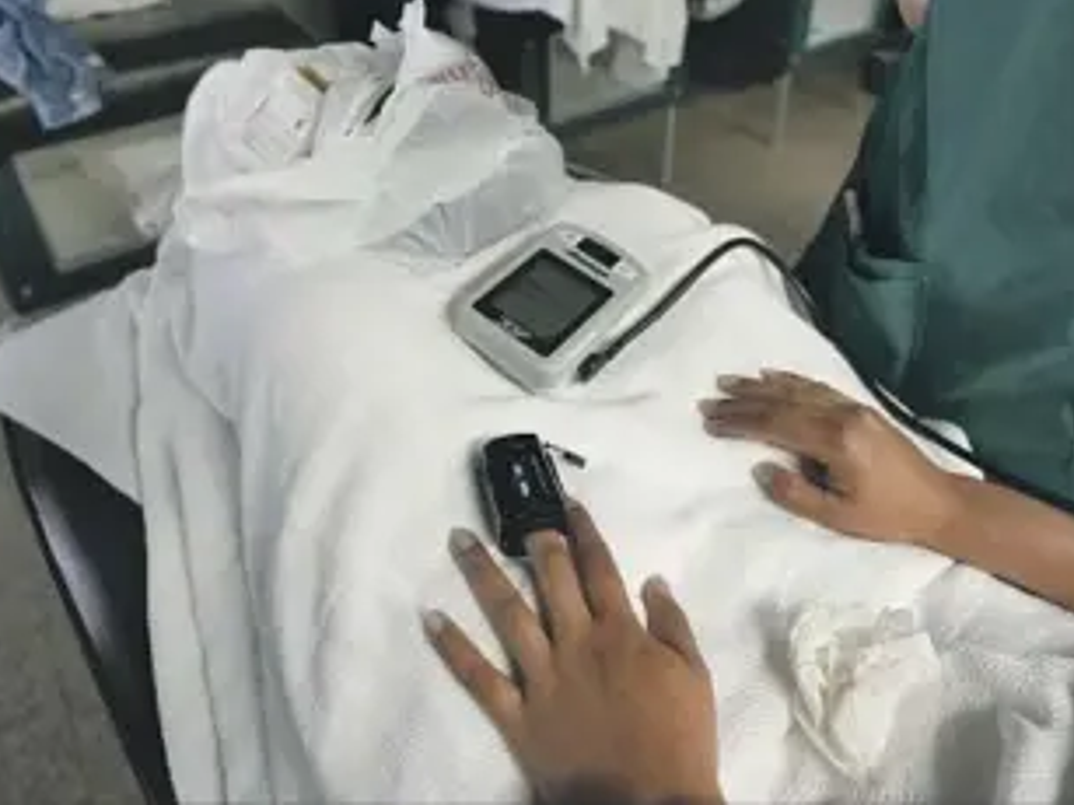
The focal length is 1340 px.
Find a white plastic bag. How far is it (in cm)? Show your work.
Location: (362, 152)
Endpoints: (183, 159), (557, 145)
Span in the image = sqrt((557 - 183)^2 + (159 - 145)^2) = 374 px
Real span: about 27.3 cm
Distance from the camera = focal length * real span / span in the image = 1340 * 27.3 / 374 = 97.8 cm
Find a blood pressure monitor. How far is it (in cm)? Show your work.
Location: (547, 306)
Endpoints: (474, 348), (634, 260)
Span in the image = sqrt((634 - 474)^2 + (348 - 260)^2) = 183 px
Real span: about 12.5 cm
Distance from the camera = focal length * real span / span in the image = 1340 * 12.5 / 183 = 91.5 cm
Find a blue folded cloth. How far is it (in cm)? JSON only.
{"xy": [22, 40], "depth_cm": 194.6}
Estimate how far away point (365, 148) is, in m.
0.956
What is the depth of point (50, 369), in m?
1.017
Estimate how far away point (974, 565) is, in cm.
87.3
